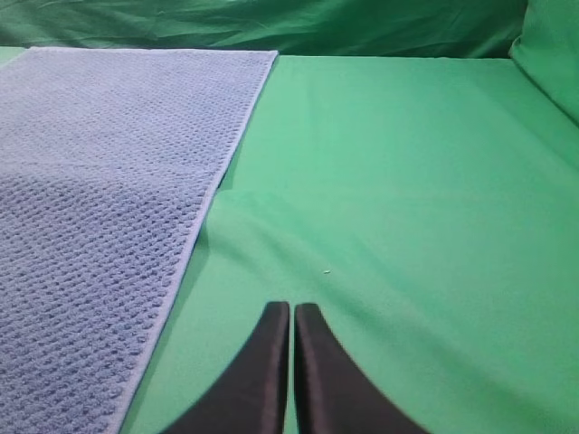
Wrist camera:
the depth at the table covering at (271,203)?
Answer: 378 mm.
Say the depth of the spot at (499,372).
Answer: 250 mm.
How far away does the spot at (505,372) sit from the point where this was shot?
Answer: 250 mm.
